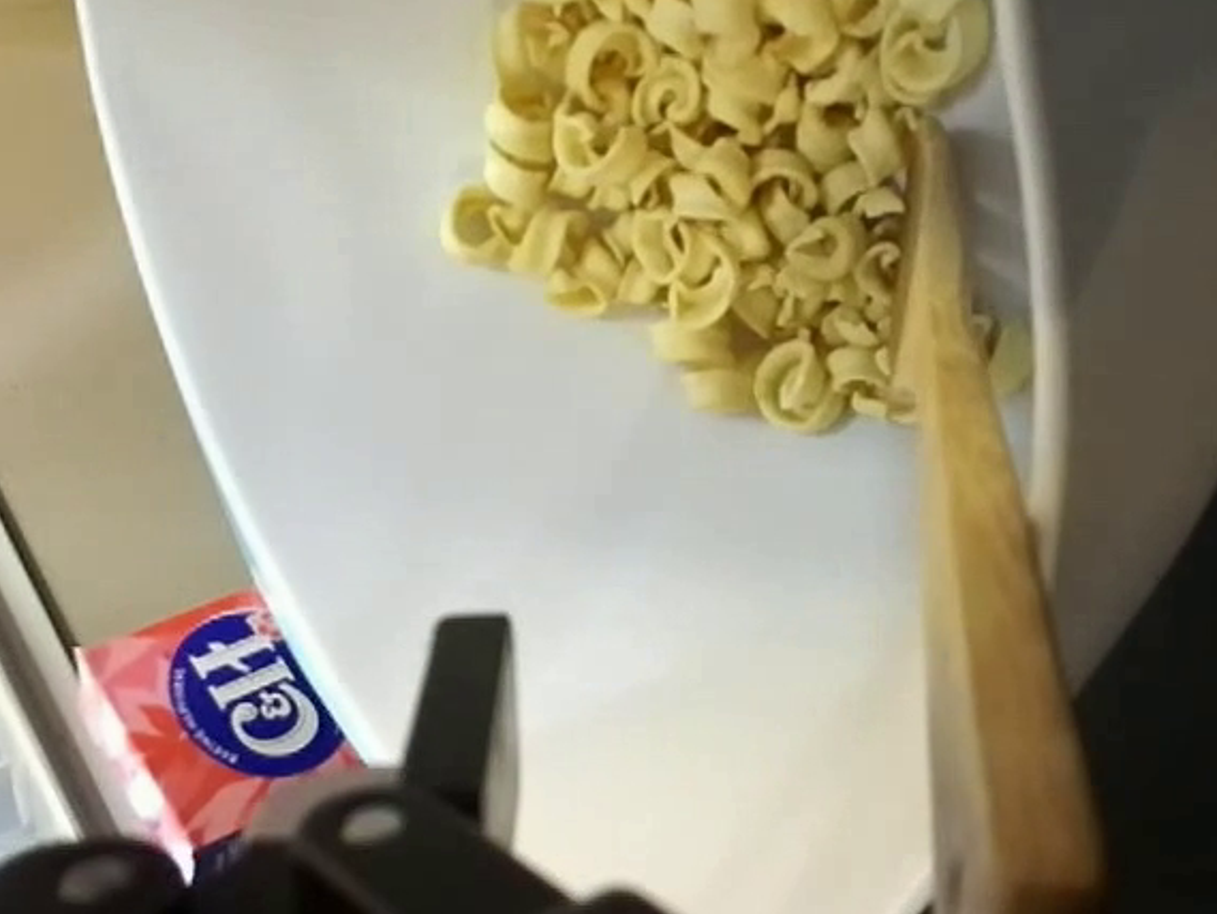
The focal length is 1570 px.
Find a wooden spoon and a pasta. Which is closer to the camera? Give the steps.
Wooden spoon: pixel (1012, 793), depth ≈ 11.5 cm
Pasta: pixel (745, 18), depth ≈ 36.2 cm
Comparison: 11.5 < 36.2
Answer: wooden spoon
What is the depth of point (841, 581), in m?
0.386
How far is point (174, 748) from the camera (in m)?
0.563
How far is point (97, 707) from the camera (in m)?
0.580
